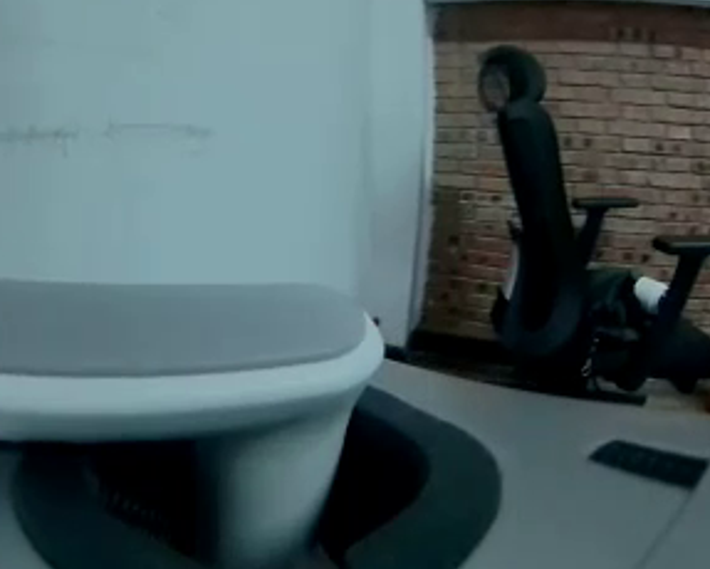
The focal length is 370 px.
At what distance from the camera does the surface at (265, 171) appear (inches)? 20.5 inches.
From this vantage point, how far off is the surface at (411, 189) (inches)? 53.3 inches.
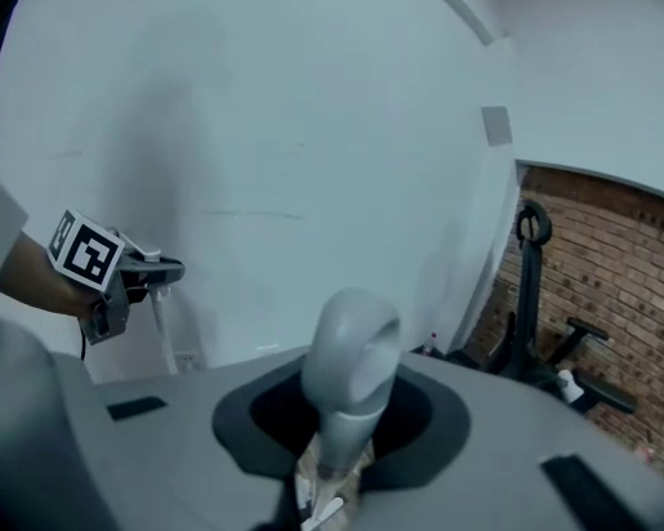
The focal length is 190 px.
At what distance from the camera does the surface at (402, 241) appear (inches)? 31.1 inches.
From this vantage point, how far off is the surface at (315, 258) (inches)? 25.5 inches.
